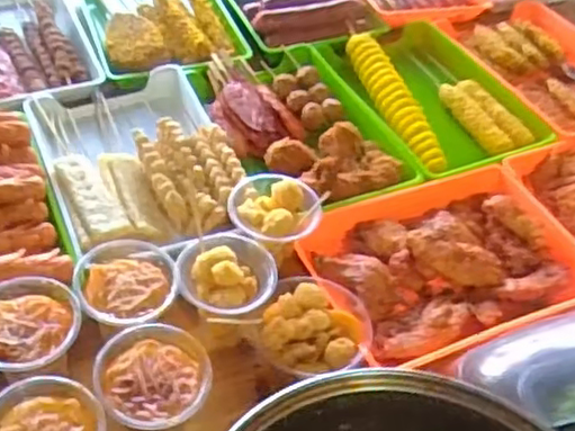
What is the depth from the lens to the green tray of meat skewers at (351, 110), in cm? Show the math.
Edge pixels: (196, 65), (415, 185)
True size parallel to the image plane: about 32.7 cm
Size in the image = sqrt((415 - 196)^2 + (185 - 65)^2) = 250 px
Focal length: about 730 px
Distance = focal length * true size / size in the image = 730 * 32.7 / 250 = 95.5 cm
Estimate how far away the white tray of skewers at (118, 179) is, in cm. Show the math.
Edge pixels: (60, 219), (240, 162)
True size parallel to the image plane: about 22.9 cm
Size in the image = sqrt((240 - 60)^2 + (219 - 162)^2) = 189 px
Distance = focal length * true size / size in the image = 730 * 22.9 / 189 = 88.4 cm
